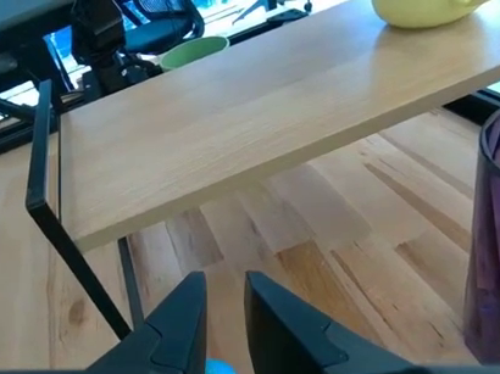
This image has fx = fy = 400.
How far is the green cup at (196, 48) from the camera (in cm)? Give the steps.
Real span ≈ 9.1 cm
Opposite edges: (160, 63), (223, 38)
Span in pixels = √((223 - 160)² + (63 - 38)²) = 68 px
Depth = focal length · real span / span in pixels = 400 · 9.1 / 68 = 53.5 cm
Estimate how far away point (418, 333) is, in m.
0.282
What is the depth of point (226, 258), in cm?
38.6
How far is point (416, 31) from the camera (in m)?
0.296
